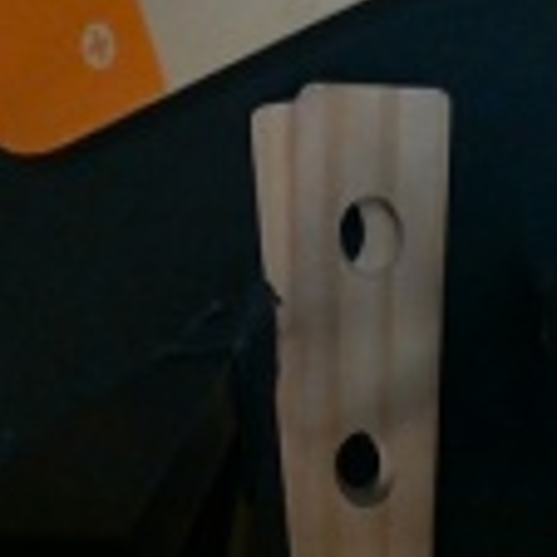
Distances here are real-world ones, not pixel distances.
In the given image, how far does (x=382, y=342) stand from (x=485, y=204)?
0.027 metres

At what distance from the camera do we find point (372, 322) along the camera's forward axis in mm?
143

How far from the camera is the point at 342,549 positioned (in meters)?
0.153

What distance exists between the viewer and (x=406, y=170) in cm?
13.7

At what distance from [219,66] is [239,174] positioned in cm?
1.6

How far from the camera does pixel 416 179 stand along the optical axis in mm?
137

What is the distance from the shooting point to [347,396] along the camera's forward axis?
0.146m

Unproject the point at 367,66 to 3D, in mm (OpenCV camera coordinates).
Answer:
(16, -29, 140)

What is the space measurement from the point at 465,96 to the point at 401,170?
0.016m

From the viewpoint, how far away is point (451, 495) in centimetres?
15.2

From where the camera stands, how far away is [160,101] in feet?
0.497

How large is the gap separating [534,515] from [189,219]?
0.265 feet

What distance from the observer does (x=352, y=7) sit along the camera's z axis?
13.8 centimetres

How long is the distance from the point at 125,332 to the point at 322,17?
63 mm

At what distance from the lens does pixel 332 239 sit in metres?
0.141

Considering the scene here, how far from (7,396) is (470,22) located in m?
0.112

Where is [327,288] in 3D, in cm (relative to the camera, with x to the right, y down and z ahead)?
(0.9, 0.1, 14.3)

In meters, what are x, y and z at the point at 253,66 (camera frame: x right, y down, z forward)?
(-0.004, -0.030, 0.145)
